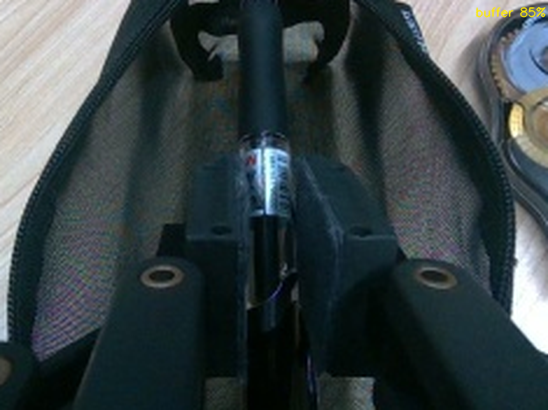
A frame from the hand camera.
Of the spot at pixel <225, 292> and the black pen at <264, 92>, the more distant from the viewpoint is the black pen at <264, 92>.
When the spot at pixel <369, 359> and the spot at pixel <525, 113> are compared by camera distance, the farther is the spot at pixel <525, 113>.
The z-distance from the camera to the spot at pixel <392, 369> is 7.4 cm.
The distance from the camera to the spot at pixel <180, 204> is 17.5 cm.
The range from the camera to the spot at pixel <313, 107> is 18.7 cm.
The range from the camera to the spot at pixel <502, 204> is 8.1 cm.
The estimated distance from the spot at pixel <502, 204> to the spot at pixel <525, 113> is 11.0 cm.
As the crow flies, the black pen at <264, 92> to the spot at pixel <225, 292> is 6.1 cm.
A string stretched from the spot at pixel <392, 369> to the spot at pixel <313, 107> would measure 12.8 cm.
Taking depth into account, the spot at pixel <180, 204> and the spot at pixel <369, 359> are 10.6 cm apart.
